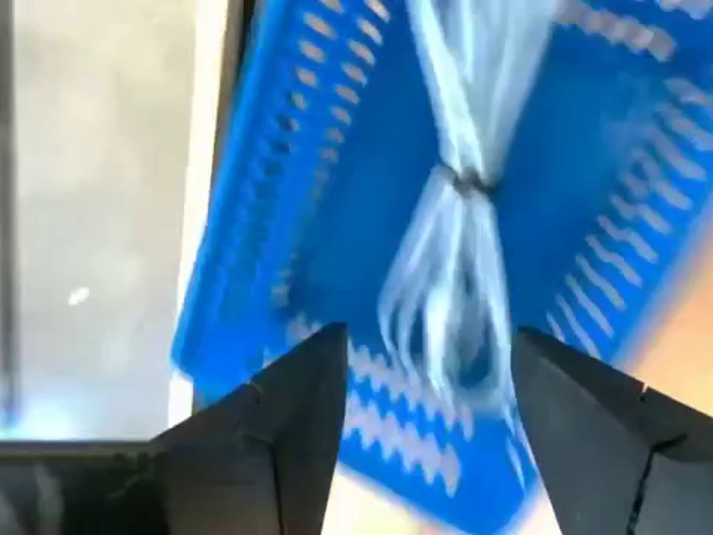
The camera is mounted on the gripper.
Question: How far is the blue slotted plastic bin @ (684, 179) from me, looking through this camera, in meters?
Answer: around 0.109 m

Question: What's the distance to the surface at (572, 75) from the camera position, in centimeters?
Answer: around 14.1 cm

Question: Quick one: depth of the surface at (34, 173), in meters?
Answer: around 0.228 m

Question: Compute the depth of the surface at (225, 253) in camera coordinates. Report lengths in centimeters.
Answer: around 13.8 cm

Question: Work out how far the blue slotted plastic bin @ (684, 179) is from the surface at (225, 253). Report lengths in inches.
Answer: around 4.7 in

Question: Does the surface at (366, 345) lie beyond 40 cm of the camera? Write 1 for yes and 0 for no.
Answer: 0

